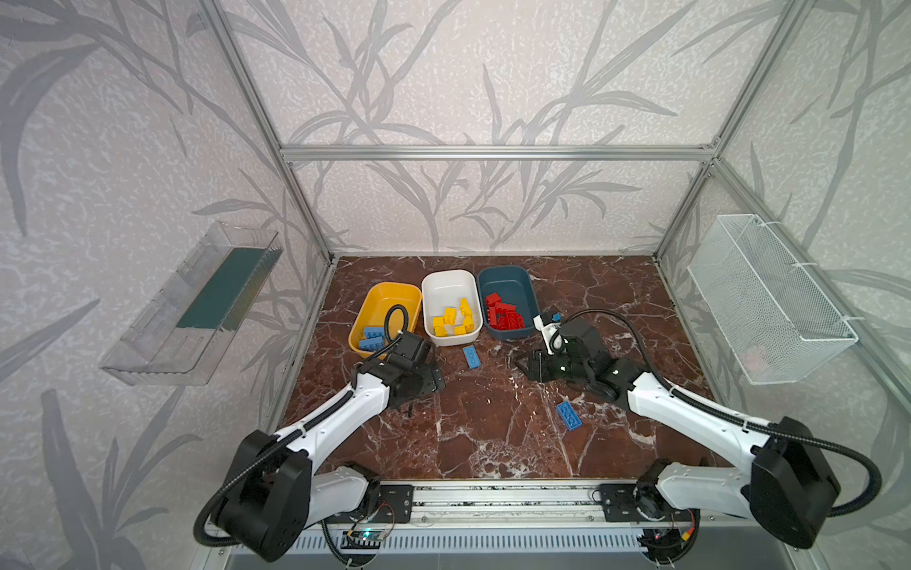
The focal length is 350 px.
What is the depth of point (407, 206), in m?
1.124
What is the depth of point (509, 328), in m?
0.992
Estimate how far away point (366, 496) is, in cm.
64.7
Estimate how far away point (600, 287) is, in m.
1.145
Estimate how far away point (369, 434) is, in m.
0.847
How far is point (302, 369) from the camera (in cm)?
95.5
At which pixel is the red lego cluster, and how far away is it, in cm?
(502, 316), 103.8 cm
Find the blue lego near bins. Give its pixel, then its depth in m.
(472, 359), 0.970 m
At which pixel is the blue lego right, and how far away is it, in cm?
(565, 409), 86.7 cm
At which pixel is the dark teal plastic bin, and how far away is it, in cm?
(515, 284), 113.6 cm
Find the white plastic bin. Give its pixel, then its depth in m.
(441, 289), 1.115 m
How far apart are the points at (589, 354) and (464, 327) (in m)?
0.450
